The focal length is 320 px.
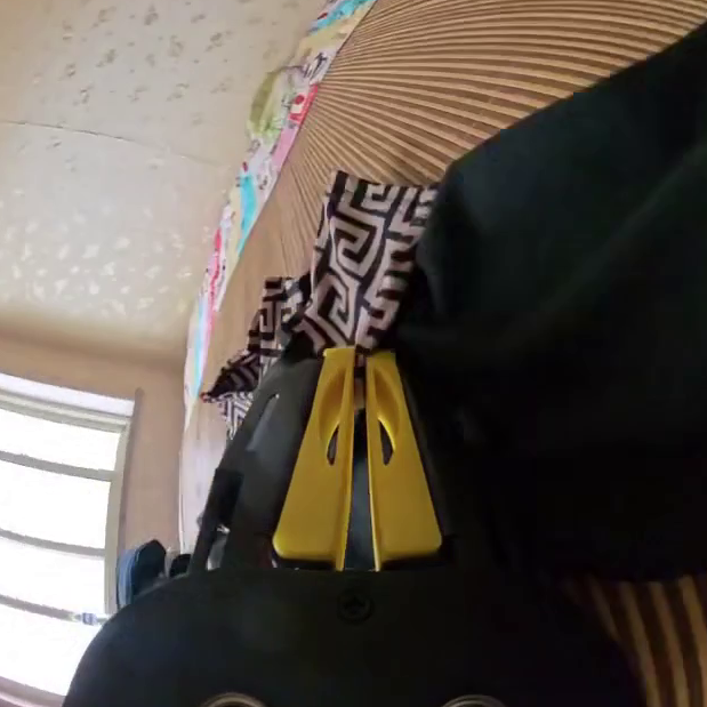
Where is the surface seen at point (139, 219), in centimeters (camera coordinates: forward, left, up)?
(149.6, 120.2, 75.8)

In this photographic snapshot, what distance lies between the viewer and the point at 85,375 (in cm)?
191.3

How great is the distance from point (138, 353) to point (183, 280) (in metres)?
0.797

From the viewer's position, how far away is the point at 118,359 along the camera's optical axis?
2.128 m

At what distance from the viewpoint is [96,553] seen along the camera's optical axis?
137.9 cm

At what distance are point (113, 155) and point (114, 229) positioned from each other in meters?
0.439

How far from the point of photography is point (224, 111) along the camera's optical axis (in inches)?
47.96

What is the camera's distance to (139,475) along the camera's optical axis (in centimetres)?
171.4

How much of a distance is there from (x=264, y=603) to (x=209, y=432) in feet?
2.673

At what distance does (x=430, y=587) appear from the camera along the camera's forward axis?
0.046 metres

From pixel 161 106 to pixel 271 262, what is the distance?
4.562 feet

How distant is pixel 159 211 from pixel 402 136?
1782mm

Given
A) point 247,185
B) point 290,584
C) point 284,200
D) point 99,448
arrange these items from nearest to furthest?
point 290,584
point 284,200
point 247,185
point 99,448

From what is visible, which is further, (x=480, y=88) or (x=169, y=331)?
(x=169, y=331)

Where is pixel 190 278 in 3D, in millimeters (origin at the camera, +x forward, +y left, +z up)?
(1868, 1038, 483)

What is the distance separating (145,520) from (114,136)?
2.126m

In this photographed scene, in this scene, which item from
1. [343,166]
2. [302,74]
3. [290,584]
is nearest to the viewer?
[290,584]

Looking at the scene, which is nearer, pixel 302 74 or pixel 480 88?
pixel 480 88

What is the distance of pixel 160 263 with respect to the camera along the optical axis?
5.691 feet

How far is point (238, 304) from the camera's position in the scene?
0.731 metres

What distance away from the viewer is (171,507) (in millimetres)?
1676

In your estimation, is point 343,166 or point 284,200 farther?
point 284,200

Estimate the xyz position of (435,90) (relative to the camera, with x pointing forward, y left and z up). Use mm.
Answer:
(220, -70, 228)
